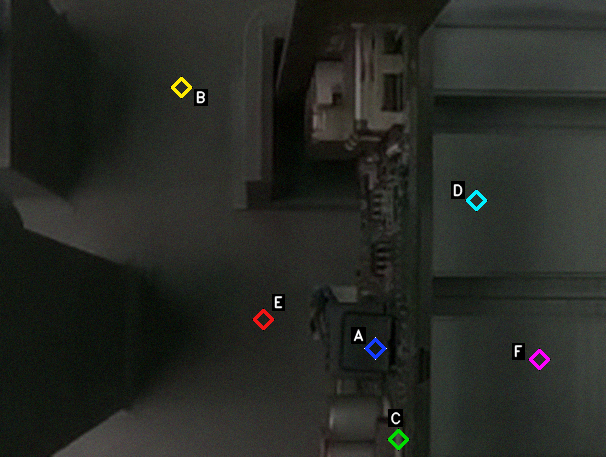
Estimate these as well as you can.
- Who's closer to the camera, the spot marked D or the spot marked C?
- the spot marked C
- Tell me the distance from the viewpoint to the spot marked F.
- 20.2 centimetres
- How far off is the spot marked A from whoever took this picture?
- 13.3 centimetres
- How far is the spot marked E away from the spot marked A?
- 6.5 centimetres
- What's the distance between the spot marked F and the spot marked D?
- 3.8 centimetres
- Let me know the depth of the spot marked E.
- 19.5 centimetres
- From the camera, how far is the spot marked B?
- 19.8 centimetres
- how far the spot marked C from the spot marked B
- 9.9 centimetres
